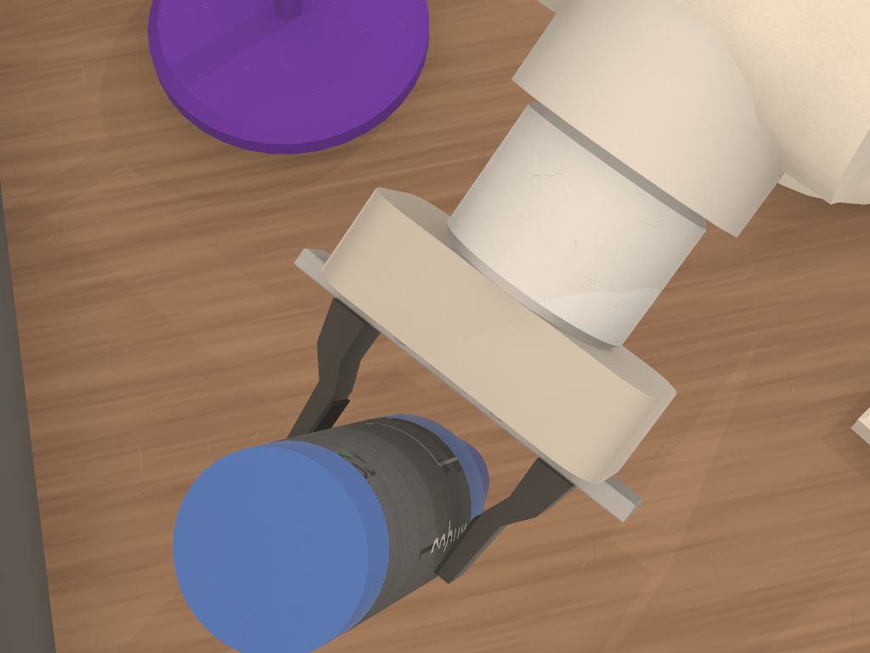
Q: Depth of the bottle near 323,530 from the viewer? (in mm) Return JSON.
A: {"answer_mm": 349}
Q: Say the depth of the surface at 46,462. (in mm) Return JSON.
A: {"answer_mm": 543}
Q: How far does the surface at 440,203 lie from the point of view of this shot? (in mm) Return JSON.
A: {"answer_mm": 587}
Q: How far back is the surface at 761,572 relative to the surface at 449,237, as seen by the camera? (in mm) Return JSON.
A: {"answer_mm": 124}
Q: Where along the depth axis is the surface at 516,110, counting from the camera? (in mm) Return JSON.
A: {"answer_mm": 605}
